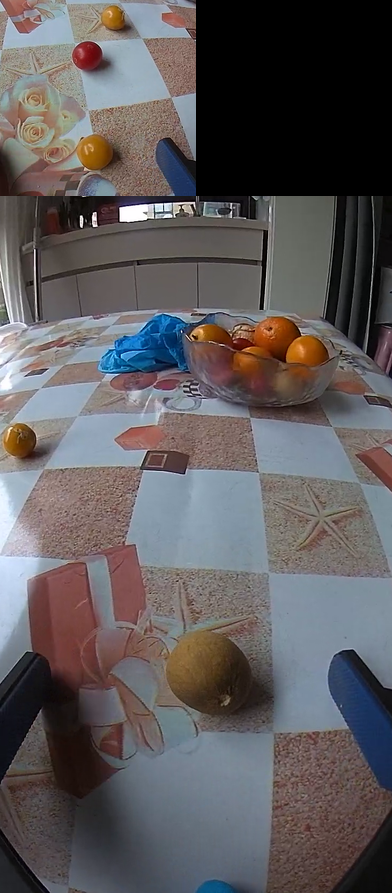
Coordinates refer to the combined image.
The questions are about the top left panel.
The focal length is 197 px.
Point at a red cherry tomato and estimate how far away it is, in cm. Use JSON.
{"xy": [87, 55], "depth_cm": 13.9}
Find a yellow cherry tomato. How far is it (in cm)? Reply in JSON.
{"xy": [94, 151], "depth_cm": 9.7}
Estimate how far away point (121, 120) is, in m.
0.126
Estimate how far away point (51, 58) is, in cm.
15.9
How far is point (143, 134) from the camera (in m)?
0.120
